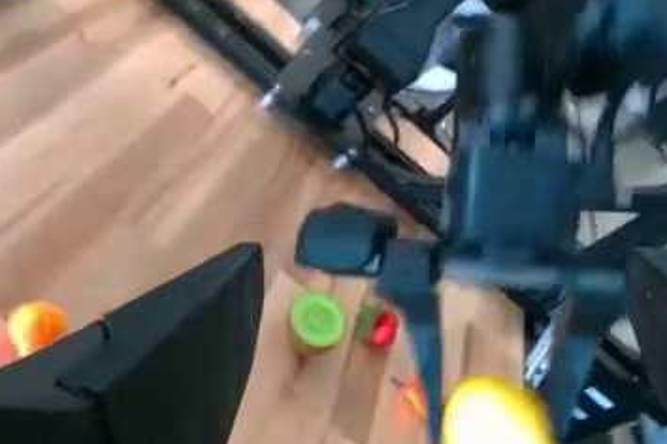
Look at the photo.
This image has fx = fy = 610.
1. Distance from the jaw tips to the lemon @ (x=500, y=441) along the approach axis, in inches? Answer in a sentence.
In the gripper's forward direction, the gap from the tips to the lemon @ (x=500, y=441) measures 4.0 in.
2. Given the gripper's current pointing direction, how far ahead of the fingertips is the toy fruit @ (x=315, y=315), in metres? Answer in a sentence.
Along where the gripper points, the separation between its tips and the toy fruit @ (x=315, y=315) is 0.329 m.
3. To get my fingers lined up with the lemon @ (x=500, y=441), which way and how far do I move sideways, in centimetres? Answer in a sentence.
Lining my fingers up with the lemon @ (x=500, y=441) takes a sideways move of 3.6 cm to the right.
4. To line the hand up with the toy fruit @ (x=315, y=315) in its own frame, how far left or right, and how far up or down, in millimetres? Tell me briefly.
Move 70 mm to the left and 219 mm down.
